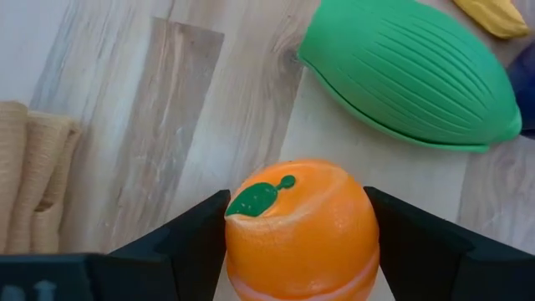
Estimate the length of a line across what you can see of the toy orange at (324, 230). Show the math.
True size ≈ 4.8 cm
Edge pixels: (226, 231), (378, 230)
Size in the image = √((378 - 226)² + (231 - 230)²) = 152 px
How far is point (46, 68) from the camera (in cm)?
14.0
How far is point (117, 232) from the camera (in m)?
0.13
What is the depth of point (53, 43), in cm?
14.2
